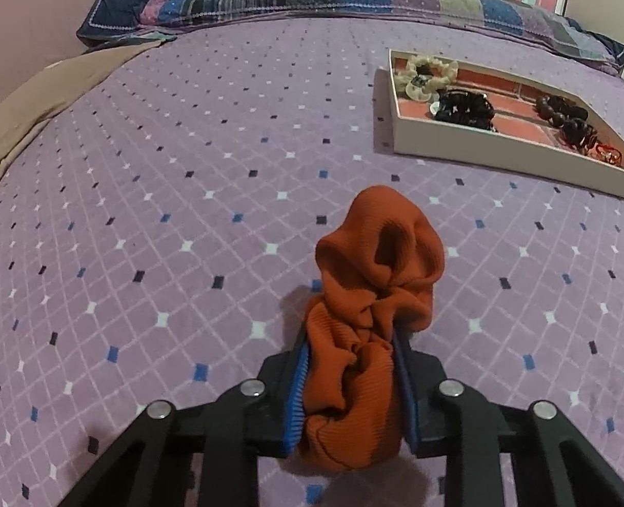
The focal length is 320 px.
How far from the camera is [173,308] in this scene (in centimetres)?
15.8

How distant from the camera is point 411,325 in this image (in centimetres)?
11.1

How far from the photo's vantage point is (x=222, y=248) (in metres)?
0.184

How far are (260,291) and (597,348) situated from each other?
0.202 meters

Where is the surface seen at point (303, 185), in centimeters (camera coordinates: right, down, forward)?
(-0.6, -4.9, 22.4)

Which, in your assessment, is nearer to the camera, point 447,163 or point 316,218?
point 316,218

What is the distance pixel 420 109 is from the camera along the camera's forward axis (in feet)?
1.014

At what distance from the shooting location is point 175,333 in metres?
0.148

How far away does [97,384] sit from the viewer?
127mm

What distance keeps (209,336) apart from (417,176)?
18.6 centimetres

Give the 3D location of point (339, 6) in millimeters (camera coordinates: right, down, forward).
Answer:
(57, -751, 747)

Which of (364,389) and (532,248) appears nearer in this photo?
(364,389)

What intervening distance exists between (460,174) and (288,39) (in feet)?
1.761

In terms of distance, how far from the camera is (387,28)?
658mm

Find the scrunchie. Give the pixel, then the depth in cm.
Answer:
(369, 320), 10.2 cm

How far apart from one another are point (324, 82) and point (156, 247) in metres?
0.308

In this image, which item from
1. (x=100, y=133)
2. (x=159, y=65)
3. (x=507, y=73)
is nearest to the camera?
(x=100, y=133)

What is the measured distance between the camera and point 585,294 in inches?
5.85
